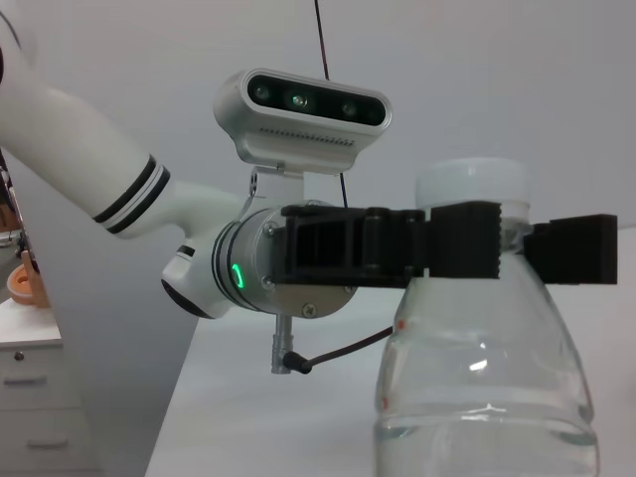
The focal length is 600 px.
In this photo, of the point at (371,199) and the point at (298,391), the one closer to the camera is the point at (298,391).
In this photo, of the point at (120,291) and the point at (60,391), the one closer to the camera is the point at (120,291).
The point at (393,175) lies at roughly 76.1 centimeters from the camera.
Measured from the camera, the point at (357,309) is 66.7 centimeters away.
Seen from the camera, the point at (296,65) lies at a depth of 71.2 centimeters.
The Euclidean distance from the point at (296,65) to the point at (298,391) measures 38.7 centimeters.
